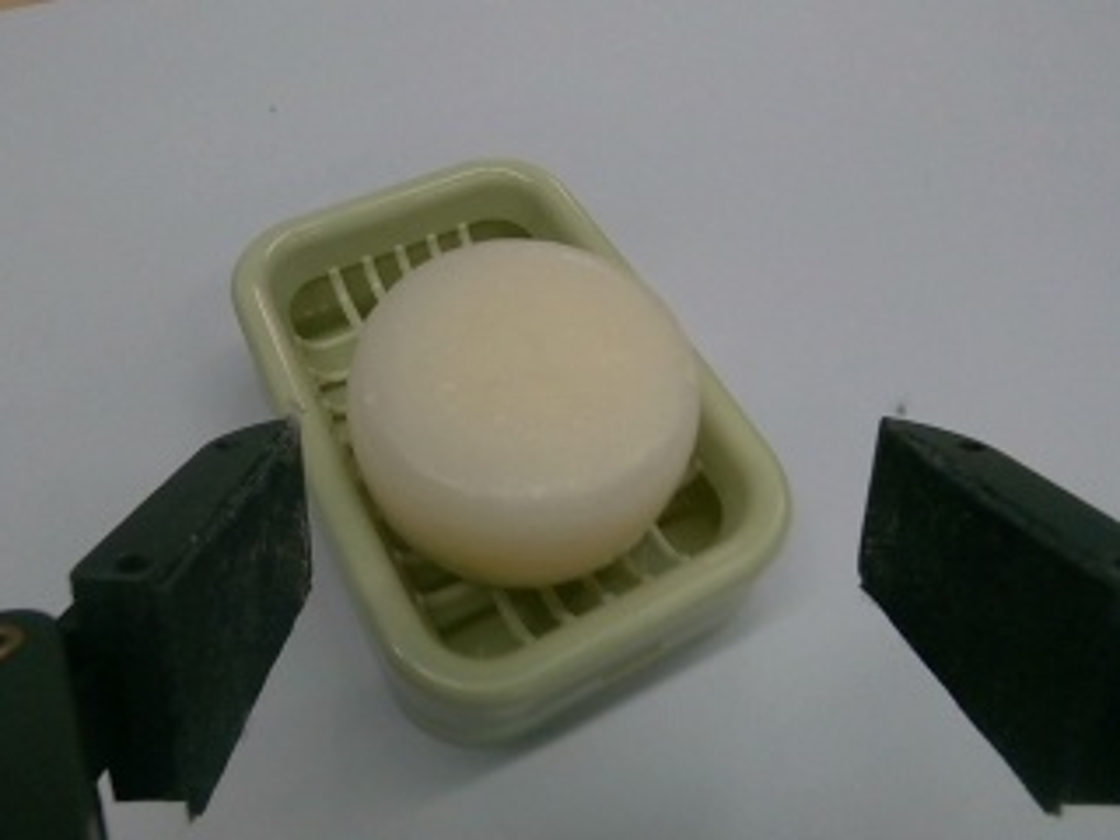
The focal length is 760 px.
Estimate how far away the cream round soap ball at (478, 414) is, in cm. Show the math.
True span ~ 6.4 cm
Edge pixels: (351, 414), (698, 414)
Apparent span = 698 - 351 = 347 px
Depth = focal length * true span / apparent span = 760 * 6.4 / 347 = 14.0 cm
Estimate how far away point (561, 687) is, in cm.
13.0
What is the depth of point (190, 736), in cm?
7.0
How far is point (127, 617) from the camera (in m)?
0.065
